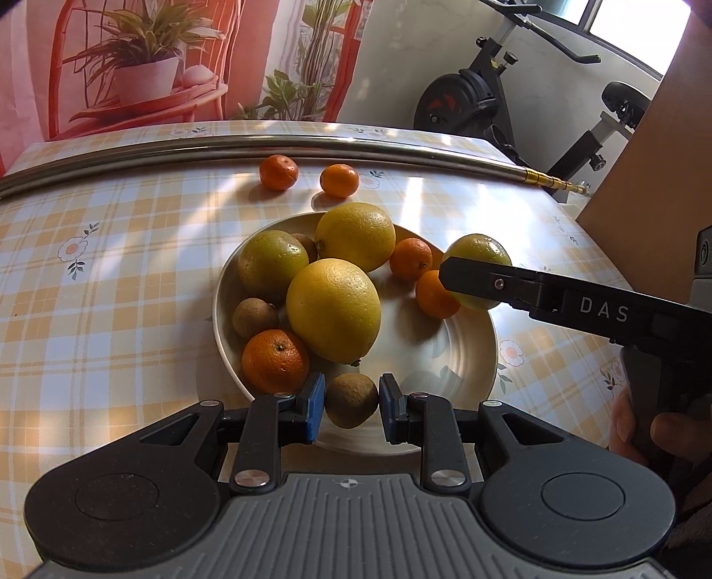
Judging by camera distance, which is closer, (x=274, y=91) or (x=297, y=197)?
(x=297, y=197)

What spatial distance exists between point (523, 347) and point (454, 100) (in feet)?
4.130

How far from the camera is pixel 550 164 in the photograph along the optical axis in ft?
3.528

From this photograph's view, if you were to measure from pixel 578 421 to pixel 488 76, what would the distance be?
4.102 feet

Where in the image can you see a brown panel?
[668, 147]

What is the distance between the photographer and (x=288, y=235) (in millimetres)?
211

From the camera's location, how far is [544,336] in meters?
0.281

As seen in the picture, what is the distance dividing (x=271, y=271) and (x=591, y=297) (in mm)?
170

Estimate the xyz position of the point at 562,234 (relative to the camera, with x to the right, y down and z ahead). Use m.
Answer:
(0.331, -0.104, 0.435)

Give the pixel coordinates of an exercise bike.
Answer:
(485,103)

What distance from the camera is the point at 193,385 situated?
18.0 cm

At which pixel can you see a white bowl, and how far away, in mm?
[463, 356], 236 mm

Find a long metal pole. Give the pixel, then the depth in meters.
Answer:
(223, 145), 0.318 meters

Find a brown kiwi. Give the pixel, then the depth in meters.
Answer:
[255,317], 0.186 meters

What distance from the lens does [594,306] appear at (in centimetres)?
10.4

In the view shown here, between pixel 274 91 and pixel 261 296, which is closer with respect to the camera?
pixel 261 296

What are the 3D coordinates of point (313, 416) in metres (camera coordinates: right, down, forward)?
(-0.012, 0.037, 0.105)

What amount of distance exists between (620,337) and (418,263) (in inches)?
6.70

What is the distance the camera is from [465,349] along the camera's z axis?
238 mm

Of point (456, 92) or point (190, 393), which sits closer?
point (190, 393)

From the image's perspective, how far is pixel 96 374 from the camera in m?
0.162

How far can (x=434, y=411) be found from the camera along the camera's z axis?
9.1 cm

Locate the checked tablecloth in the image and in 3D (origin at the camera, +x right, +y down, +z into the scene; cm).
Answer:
[111, 276], at (-18.3, -1.9, 20.8)
